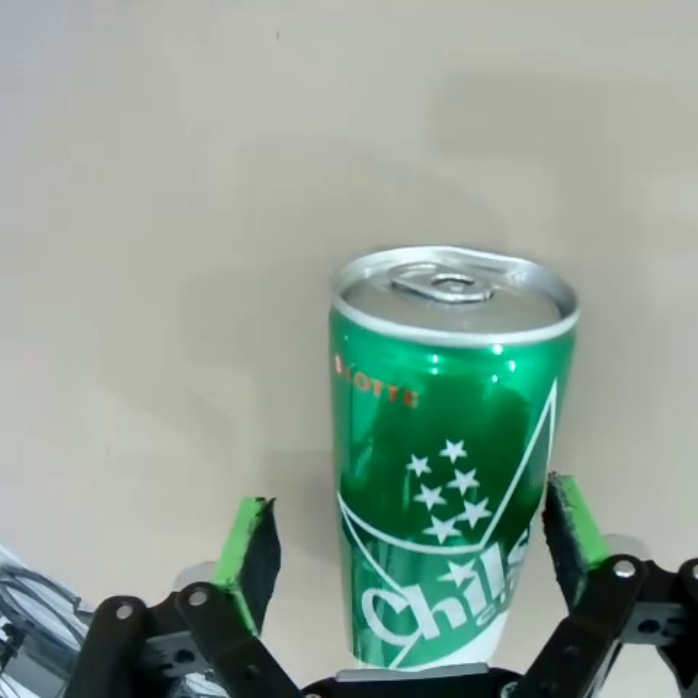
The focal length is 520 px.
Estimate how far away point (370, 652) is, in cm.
13.3
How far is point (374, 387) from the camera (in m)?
0.10
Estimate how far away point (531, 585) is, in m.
0.19
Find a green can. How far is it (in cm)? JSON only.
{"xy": [448, 480], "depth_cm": 10.5}
